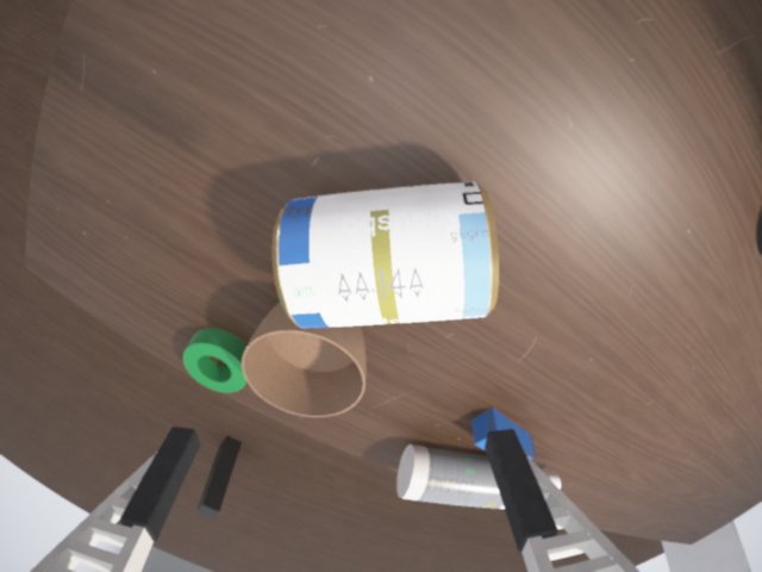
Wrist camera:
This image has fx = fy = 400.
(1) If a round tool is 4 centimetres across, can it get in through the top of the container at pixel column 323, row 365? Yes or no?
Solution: Yes.
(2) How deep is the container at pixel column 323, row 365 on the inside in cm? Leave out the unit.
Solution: 4
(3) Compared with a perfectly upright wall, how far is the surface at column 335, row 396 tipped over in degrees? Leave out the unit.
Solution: 5
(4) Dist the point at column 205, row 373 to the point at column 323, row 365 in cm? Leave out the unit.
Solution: 11
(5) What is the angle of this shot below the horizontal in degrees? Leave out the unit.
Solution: 56
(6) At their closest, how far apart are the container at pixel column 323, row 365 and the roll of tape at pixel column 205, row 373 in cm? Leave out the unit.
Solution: 2
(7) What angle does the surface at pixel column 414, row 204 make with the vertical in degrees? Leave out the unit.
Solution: 20
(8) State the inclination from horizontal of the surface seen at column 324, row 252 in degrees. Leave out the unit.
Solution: 37
